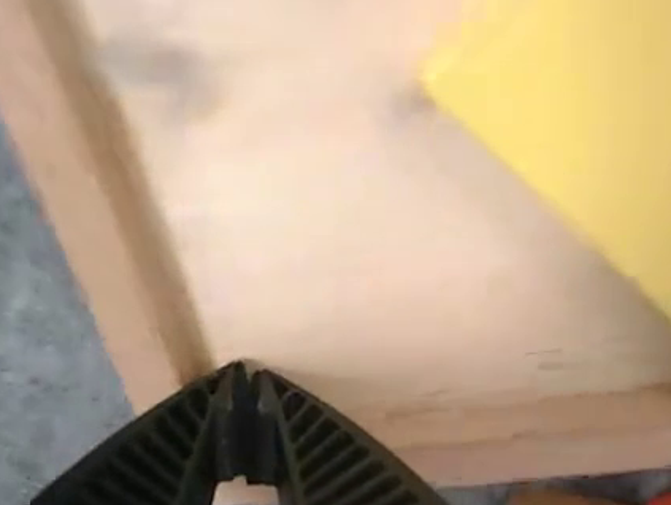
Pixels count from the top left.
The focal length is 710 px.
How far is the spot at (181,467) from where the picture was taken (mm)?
Its depth is about 100mm.

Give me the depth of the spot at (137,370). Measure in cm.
I'd say 11.3cm.

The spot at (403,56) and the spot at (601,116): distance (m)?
Looks like 0.027m.

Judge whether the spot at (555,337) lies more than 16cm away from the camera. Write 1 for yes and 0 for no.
0

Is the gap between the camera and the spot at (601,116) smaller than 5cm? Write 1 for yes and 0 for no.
0

